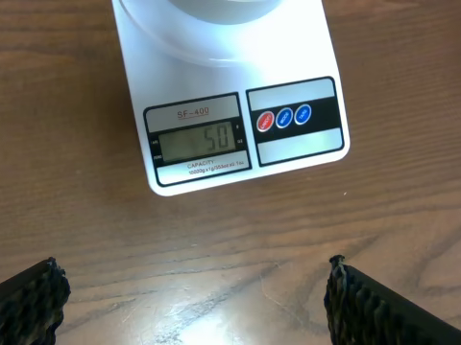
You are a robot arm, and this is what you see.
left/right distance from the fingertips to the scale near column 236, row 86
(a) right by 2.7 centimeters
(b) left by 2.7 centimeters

a

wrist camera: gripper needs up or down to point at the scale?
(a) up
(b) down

a

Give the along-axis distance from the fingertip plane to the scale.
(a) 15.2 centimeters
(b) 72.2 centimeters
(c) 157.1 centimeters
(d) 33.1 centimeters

a

